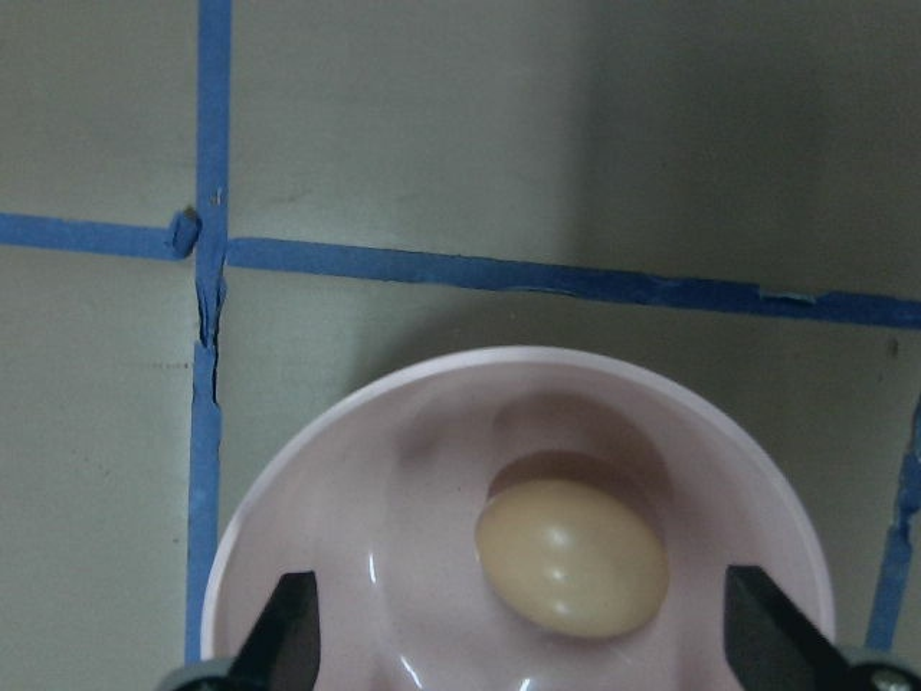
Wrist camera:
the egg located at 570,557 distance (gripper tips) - 3.6 centimeters.
